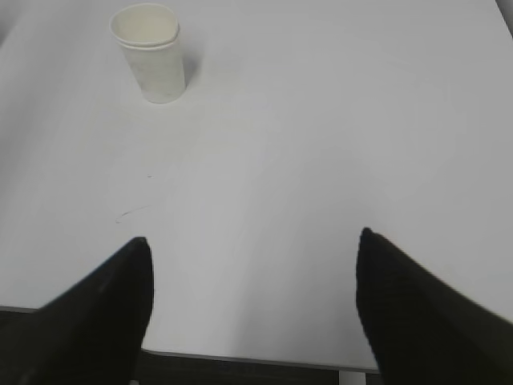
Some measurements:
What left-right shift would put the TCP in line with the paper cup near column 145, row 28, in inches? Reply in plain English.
The left/right displacement of the paper cup near column 145, row 28 relative to the tool tip is 4.5 in to the left.

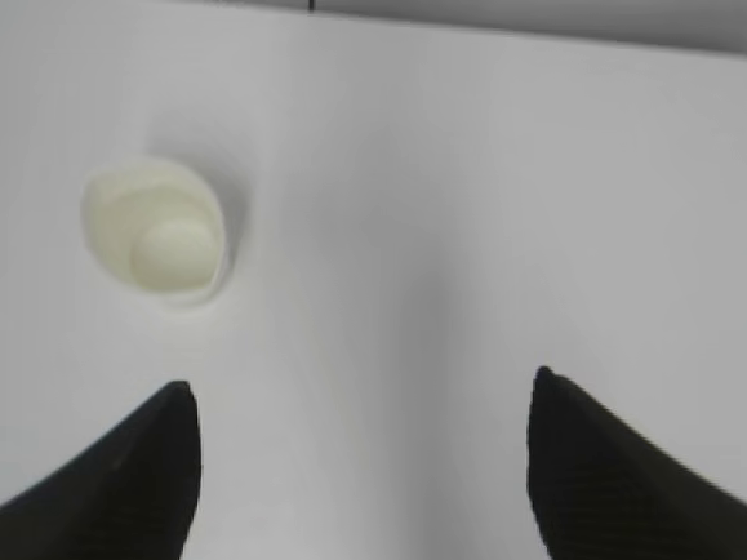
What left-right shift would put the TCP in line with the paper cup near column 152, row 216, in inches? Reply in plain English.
The left/right displacement of the paper cup near column 152, row 216 relative to the tool tip is 5.0 in to the left.

